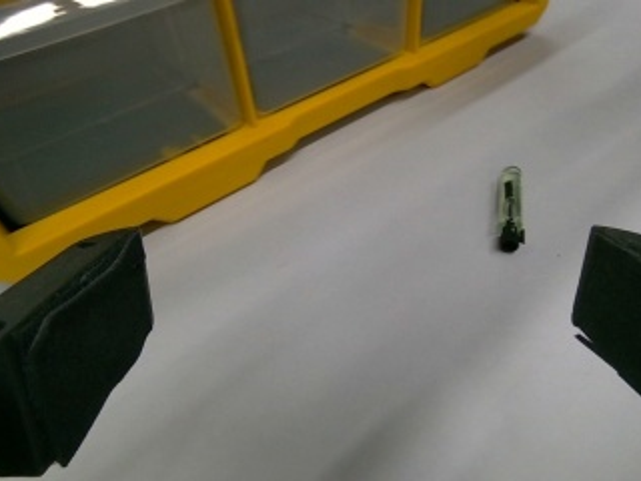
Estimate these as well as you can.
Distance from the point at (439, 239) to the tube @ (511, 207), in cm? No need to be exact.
I get 4 centimeters.

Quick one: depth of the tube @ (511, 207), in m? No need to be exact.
Its depth is about 0.19 meters.

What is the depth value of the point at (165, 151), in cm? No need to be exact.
About 21 centimeters.

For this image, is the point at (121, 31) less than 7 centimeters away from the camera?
no

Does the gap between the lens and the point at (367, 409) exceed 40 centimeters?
no

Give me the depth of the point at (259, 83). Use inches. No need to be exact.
9 inches from the camera.

